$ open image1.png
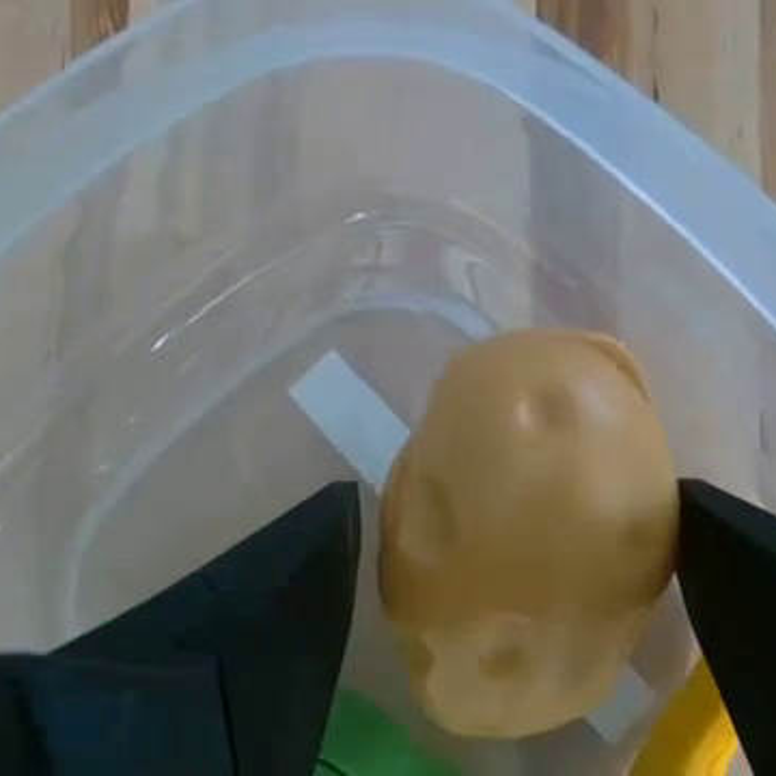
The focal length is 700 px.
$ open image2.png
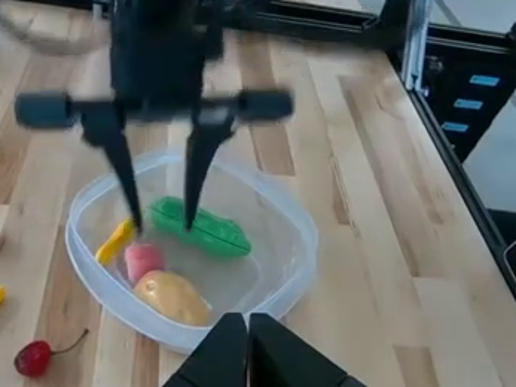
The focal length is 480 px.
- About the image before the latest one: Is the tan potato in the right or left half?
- right
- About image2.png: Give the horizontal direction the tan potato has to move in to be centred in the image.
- right
